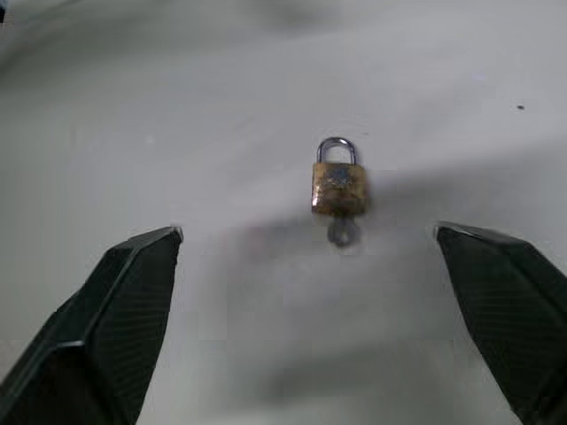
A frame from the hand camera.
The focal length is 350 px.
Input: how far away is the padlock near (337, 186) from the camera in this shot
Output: I'd say 15.2cm.
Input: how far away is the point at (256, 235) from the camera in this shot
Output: I'd say 15.3cm.
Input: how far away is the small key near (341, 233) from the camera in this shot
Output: I'd say 15.2cm.
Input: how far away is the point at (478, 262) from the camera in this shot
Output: I'd say 8.0cm.
